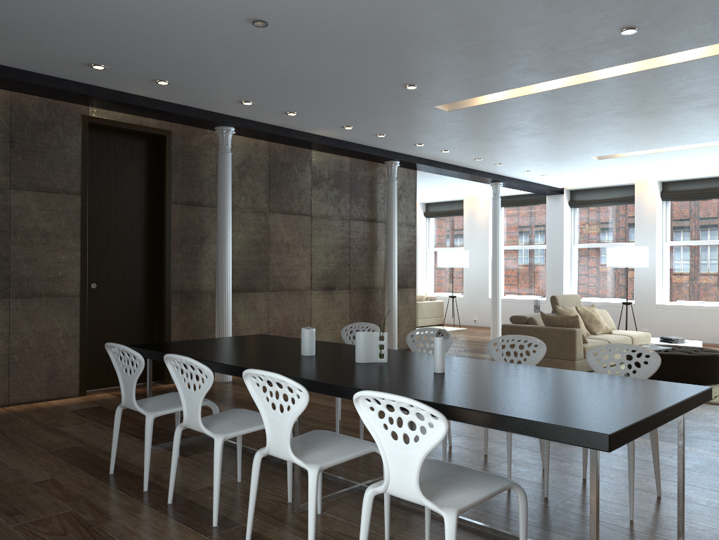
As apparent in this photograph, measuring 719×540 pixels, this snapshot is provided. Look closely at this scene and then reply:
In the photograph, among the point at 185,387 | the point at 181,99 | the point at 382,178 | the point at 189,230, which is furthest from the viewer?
the point at 382,178

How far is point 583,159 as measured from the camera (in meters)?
9.61

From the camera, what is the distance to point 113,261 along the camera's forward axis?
668cm

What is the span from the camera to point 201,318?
284 inches

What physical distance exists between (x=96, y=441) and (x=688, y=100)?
6.25 metres

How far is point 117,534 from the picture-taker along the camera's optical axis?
9.74 feet

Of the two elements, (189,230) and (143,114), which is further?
(189,230)

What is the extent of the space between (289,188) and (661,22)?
193 inches

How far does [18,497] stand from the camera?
3446mm

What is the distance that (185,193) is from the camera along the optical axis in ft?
23.1

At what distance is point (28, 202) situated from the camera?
5847 mm

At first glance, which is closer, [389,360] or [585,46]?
[389,360]

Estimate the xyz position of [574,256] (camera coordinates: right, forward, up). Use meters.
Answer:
(4.54, 13.15, 0.27)

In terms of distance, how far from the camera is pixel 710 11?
414 centimetres

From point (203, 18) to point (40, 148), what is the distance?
8.57 ft

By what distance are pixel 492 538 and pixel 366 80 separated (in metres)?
4.08

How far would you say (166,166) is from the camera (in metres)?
6.87

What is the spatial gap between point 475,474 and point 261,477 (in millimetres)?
1755

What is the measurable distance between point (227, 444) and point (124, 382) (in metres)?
1.08

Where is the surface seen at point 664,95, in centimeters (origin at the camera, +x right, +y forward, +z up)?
(299, 609, 171)

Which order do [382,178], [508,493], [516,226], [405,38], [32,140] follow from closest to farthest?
[508,493] → [405,38] → [32,140] → [382,178] → [516,226]

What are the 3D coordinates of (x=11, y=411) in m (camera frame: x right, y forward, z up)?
(-3.10, 5.54, -1.26)

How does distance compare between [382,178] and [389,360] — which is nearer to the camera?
[389,360]
